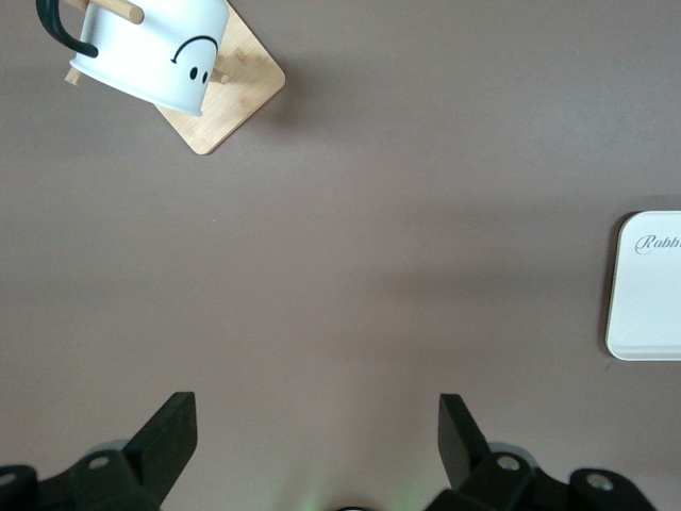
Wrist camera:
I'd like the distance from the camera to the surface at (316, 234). 23.1 inches
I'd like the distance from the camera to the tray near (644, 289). 22.9 inches
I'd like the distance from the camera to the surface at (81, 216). 23.2 inches
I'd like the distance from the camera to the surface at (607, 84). 20.9 inches
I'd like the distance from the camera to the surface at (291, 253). 23.3 inches
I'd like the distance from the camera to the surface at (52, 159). 22.6 inches
